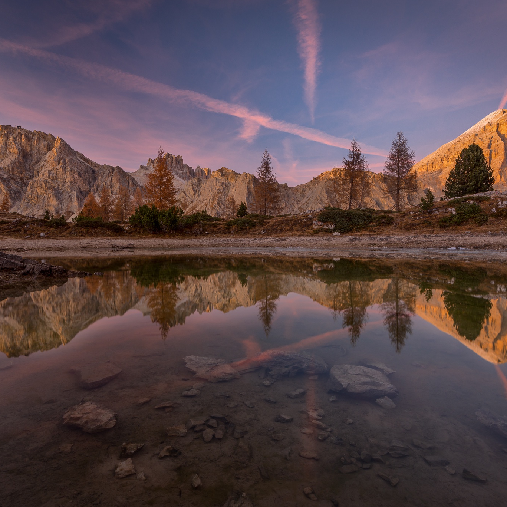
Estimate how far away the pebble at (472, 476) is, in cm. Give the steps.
Opposite edges: (462, 469), (485, 482)
True size ≈ 20.6 cm
Size in the image = √((485 − 462)² + (482 − 469)²) = 26 px
Focal length ≈ 290 px
Distance from the camera = focal length × true size ÷ size in the image = 290 × 20.6 ÷ 26 = 229.8 cm
